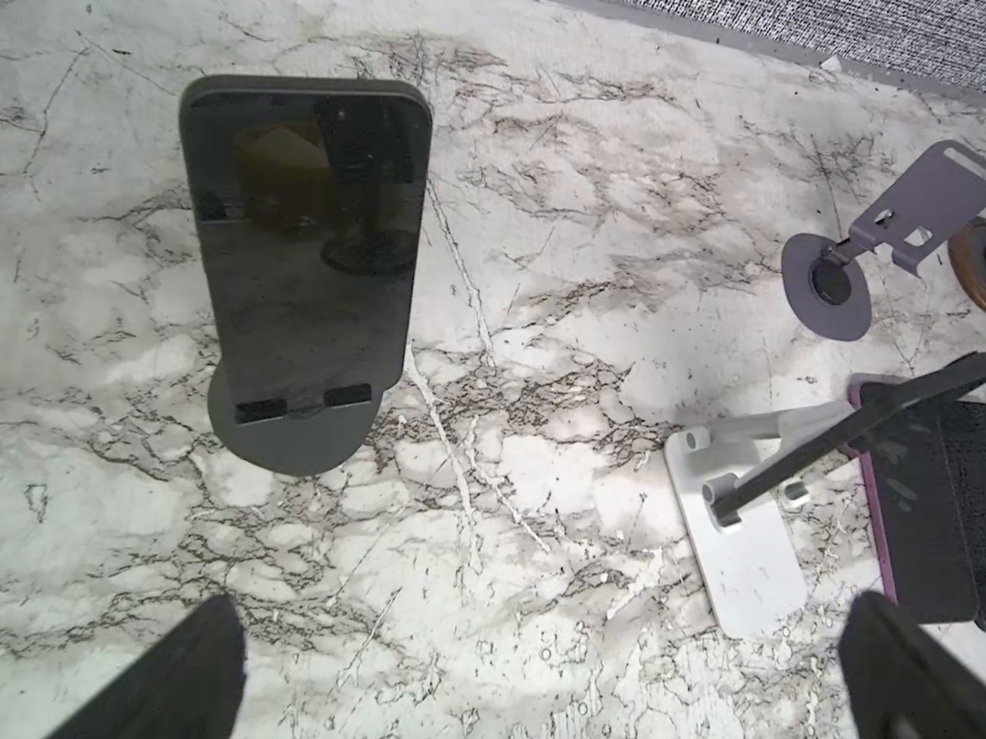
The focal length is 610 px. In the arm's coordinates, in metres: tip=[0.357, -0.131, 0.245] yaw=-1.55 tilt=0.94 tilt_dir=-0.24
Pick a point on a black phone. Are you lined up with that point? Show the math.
Black phone: at (304, 152)
Where the gripper would land if lowered straight down: (368, 600)
Offset right in the picture ≈ -0.050 m
Offset up in the picture ≈ 0.118 m
Picture right, in the arm's axes = (cos(yaw), sin(yaw)) = (cos(-1.55), sin(-1.55)) = (0.021, -1.000)
Picture up, in the arm's axes = (-sin(yaw), cos(yaw)) = (1.000, 0.021)
Move = offset right × picture right + offset up × picture up = -0.050 × (0.021, -1.000) + 0.118 × (1.000, 0.021) = (0.117, 0.052) m
New position = tip + move = (0.357, -0.131) + (0.117, 0.052) = (0.474, -0.079) m
Distance to move = √(0.117² + 0.052²) = 0.128 m
Lined up (within 0.02 m)? 0.128 ≥ 0.02, so no
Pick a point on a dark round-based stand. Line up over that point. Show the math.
Dark round-based stand: at (828, 293)
Where the gripper would land if lowered straight down: (368, 600)
Offset right in the picture ≈ 0.318 m
Offset up in the picture ≈ 0.191 m
Picture right, in the arm's axes = (cos(yaw), sin(yaw)) = (cos(-1.55), sin(-1.55)) = (0.021, -1.000)
Picture up, in the arm's axes = (-sin(yaw), cos(yaw)) = (1.000, 0.021)
Move = offset right × picture right + offset up × picture up = 0.318 × (0.021, -1.000) + 0.191 × (1.000, 0.021) = (0.198, -0.314) m
New position = tip + move = (0.357, -0.131) + (0.198, -0.314) = (0.555, -0.445) m
Distance to move = √(0.198² + (-0.314)²) = 0.371 m
Lined up before moving (within 0.02 m)? 0.371 ≥ 0.02, so no
